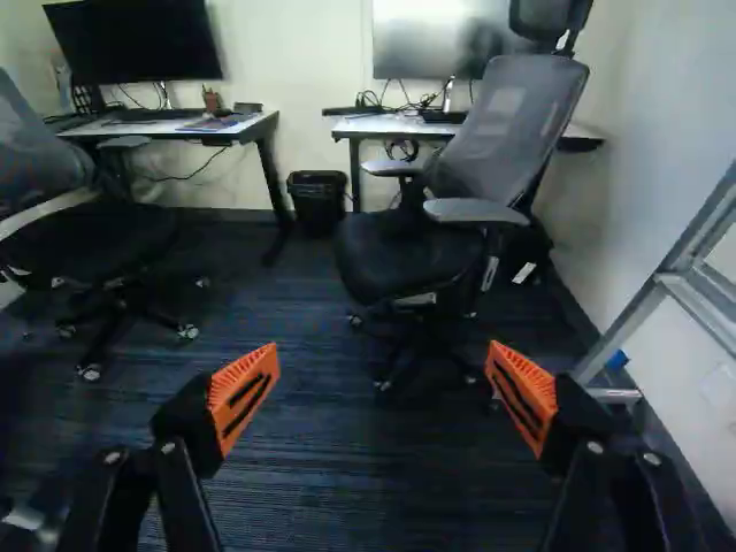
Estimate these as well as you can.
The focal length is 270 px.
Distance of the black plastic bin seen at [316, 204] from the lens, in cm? About 179.4 cm
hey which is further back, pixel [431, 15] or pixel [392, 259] Pixel [431, 15]
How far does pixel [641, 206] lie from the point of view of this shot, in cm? About 103.5 cm
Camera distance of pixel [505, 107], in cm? About 74.6 cm
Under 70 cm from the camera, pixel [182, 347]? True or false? False
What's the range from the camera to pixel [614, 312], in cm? About 115.1 cm
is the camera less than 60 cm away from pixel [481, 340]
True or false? False
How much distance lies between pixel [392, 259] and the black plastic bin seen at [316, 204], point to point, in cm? About 113.5 cm
